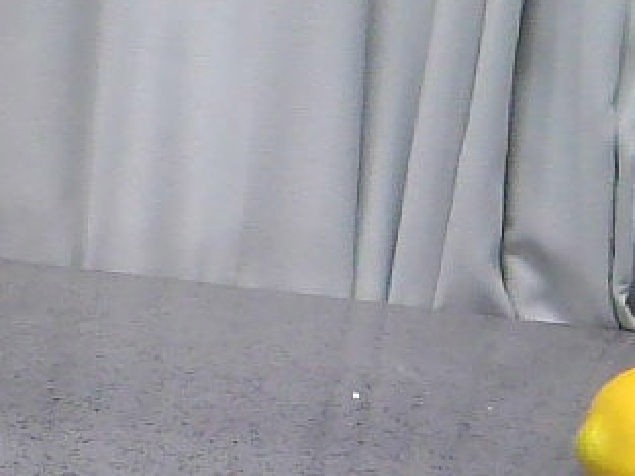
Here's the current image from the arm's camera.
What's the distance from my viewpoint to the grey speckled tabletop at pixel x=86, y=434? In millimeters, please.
432 millimeters

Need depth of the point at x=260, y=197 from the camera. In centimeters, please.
70.5 centimeters

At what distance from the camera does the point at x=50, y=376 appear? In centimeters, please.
49.0 centimeters

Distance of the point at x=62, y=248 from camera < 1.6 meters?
yes

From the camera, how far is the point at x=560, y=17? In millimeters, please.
686 millimeters

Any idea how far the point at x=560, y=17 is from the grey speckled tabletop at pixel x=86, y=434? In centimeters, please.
42.9 centimeters

